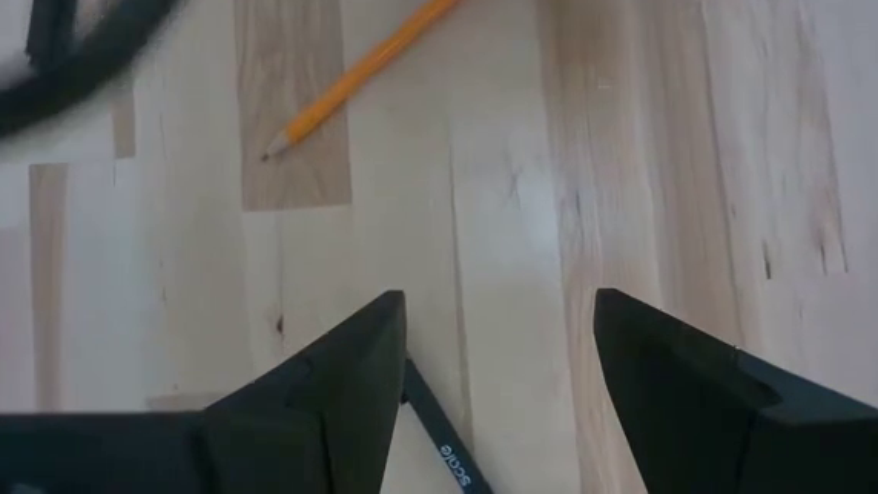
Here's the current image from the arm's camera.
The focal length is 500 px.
What's the distance from my viewpoint to the thin orange wooden pencil?
Answer:
Around 8.5 inches
As seen by the hand camera, should the hand move up or down to line up on the thin orange wooden pencil?
Answer:
Up
State the lateral offset of the thin orange wooden pencil with respect to the gripper tips.
Answer:
1.2 inches to the left
